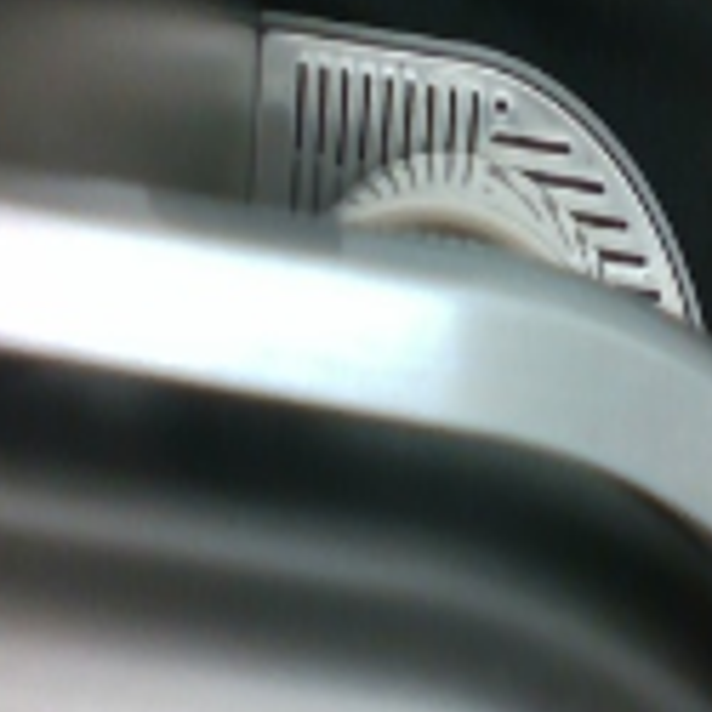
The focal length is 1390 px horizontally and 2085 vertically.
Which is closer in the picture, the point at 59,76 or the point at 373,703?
the point at 373,703

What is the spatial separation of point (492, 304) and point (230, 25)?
9.44 inches

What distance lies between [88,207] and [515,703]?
39 mm

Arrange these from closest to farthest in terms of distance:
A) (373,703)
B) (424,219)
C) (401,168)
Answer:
(373,703) → (424,219) → (401,168)

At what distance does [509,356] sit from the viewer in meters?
0.098

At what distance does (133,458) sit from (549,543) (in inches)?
1.21

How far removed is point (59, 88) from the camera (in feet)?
0.673

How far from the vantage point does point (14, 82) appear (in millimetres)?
187

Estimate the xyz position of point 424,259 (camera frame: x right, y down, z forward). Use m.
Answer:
(0.005, -0.005, 0.100)

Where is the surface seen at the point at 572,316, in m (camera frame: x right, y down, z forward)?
(0.015, -0.002, 0.097)

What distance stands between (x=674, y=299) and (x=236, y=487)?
0.899ft

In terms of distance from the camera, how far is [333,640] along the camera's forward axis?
0.300 ft

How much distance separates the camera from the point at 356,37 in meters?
0.370

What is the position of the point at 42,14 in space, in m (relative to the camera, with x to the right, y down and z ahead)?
(-0.043, -0.031, 0.196)

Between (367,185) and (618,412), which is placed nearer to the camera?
(618,412)

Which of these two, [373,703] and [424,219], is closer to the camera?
[373,703]

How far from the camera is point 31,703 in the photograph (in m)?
0.090

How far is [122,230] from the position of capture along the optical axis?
0.101 metres

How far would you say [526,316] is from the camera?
98mm

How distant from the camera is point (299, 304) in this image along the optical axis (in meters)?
0.099

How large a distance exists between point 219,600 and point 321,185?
0.916 feet

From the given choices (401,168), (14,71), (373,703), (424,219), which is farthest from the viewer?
(401,168)
